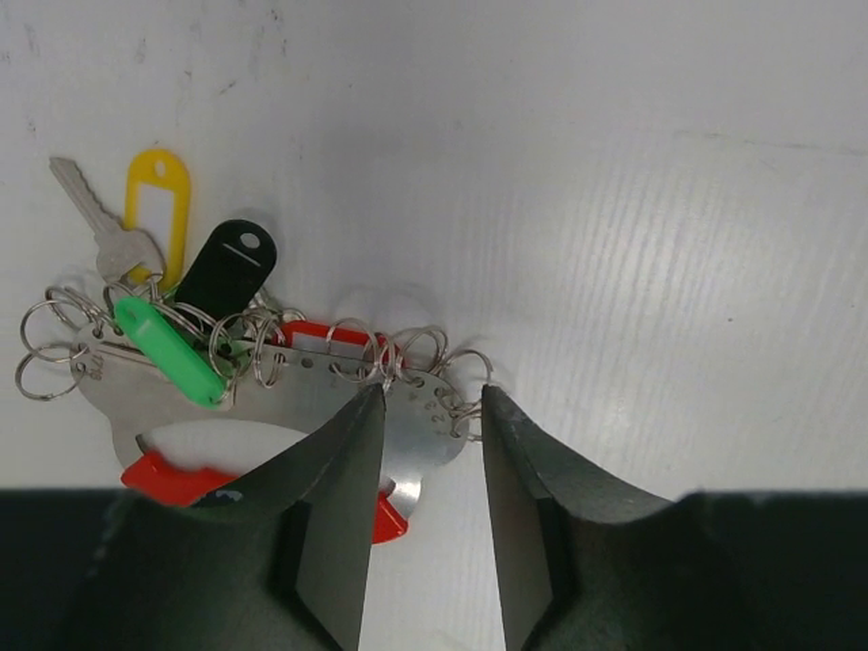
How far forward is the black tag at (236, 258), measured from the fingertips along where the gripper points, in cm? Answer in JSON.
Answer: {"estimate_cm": 4.8}
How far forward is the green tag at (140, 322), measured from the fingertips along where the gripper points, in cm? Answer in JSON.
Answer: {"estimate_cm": 3.4}
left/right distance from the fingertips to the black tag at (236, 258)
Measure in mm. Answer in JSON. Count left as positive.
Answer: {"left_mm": 64}
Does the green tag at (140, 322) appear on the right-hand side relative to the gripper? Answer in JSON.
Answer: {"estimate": false}
